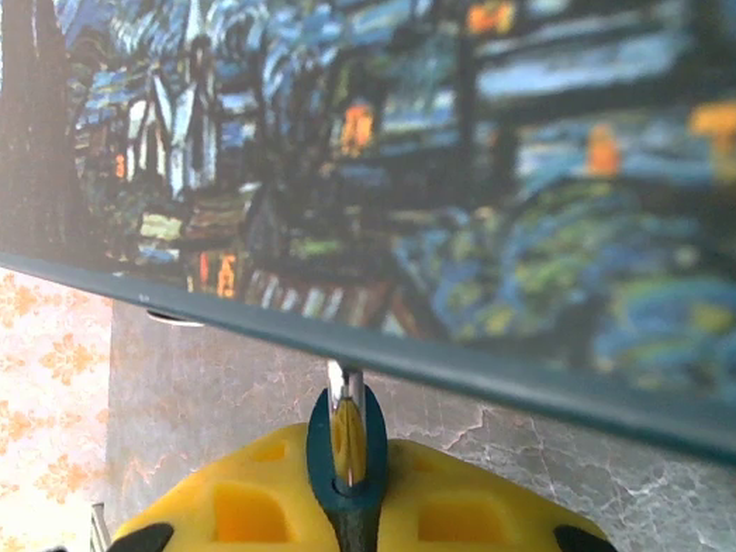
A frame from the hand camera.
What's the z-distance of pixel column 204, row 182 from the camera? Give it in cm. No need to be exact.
6 cm
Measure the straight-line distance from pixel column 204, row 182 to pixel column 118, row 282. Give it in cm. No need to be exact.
2 cm
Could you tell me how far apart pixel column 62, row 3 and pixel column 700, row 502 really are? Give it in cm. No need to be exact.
13 cm
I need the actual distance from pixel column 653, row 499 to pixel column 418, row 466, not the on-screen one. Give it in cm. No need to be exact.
5 cm
